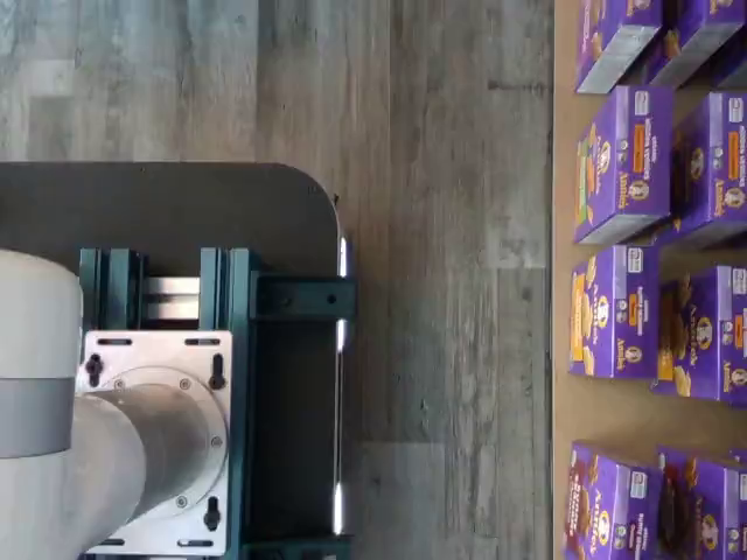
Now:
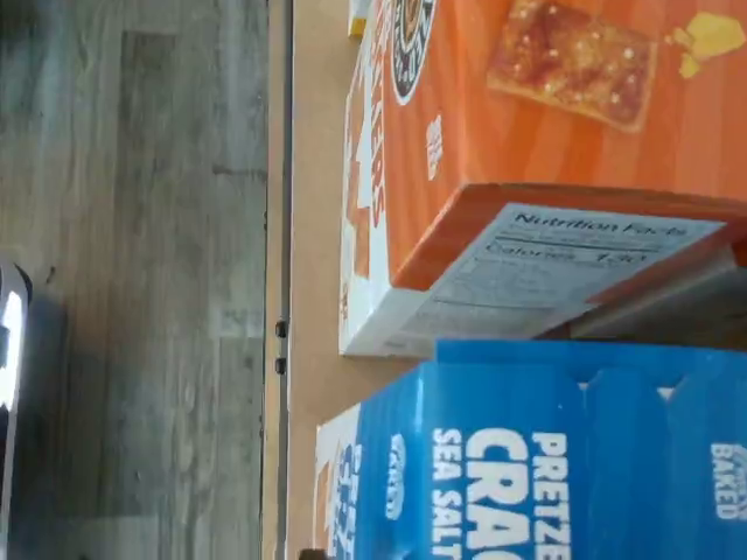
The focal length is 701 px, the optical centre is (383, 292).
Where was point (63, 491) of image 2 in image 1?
[356, 415]
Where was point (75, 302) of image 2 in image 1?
[358, 233]
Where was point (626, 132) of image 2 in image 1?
out of view
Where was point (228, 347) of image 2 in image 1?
[505, 278]
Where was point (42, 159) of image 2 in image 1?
[319, 84]
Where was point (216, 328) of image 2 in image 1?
[493, 259]
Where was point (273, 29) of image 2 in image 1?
out of view
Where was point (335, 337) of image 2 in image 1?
out of view
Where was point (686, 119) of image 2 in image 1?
out of view
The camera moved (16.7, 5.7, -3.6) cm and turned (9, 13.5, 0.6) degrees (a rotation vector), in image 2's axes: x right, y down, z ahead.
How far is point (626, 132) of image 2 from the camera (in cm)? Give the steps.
Same point in image 1: out of view, so can't triangulate
Estimated depth ≈ 14.1 cm
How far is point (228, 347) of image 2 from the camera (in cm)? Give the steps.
Same point in image 1: (505, 278)
Lens distortion: small
Without the rotation = (505, 278) rotated by (-9, -13.5, -0.6) degrees = (339, 388)
Parallax in x = 339 - 228 = 111 px
Pixels from centre = 339 - 383 = -44 px
Depth = (focal length * move right - pixels from centre * move ahead) / parallax = (701 * 16.7 - (-44) * (-3.6)) / 111 = (11706.7 - 158.4) / 111 = 11548.3 / 111 = 104.0 cm
